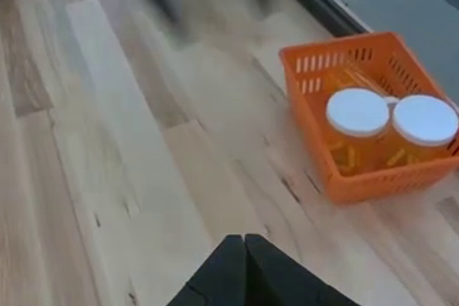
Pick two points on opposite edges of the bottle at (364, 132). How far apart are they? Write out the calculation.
Real span ≈ 3.7 cm
Opposite edges: (334, 132), (385, 132)
Apparent span = 385 - 334 = 51 px
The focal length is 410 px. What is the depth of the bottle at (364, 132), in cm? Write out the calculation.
Depth = focal length * real span / apparent span = 410 * 3.7 / 51 = 29.7 cm
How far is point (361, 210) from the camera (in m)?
0.336
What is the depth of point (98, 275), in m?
0.319
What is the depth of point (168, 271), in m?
0.316
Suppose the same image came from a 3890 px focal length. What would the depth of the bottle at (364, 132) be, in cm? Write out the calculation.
Depth = focal length * real span / apparent span = 3890 * 3.7 / 51 = 282.2 cm
